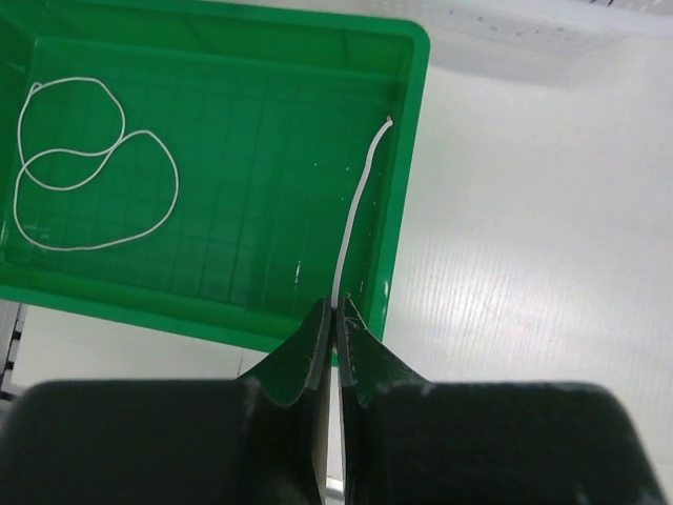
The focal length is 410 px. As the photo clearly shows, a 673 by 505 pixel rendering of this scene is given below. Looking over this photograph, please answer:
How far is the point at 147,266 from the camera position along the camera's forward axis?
1.187ft

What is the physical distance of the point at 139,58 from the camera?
37.1 centimetres

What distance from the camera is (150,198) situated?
1.197 feet

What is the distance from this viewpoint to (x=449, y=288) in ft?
1.105

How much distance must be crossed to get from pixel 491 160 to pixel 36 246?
1.344 ft

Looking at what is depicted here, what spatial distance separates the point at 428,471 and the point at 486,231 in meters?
0.328

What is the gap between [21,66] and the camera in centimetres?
36.5

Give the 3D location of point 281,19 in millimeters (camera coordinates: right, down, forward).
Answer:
(-42, -176, 301)

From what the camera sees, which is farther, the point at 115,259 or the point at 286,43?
the point at 115,259

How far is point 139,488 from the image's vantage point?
2.9 cm

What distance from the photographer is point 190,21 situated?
31.9 cm

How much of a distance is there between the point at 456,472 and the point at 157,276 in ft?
1.219

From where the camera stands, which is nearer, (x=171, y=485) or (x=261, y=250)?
(x=171, y=485)

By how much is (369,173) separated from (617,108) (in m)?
0.205

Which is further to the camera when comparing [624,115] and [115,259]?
[115,259]

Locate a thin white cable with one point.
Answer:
(357, 200)

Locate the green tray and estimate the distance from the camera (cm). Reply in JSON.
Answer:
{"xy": [410, 126], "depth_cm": 28.5}

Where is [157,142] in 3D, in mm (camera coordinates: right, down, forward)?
(-162, -104, 367)

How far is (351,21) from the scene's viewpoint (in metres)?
0.295
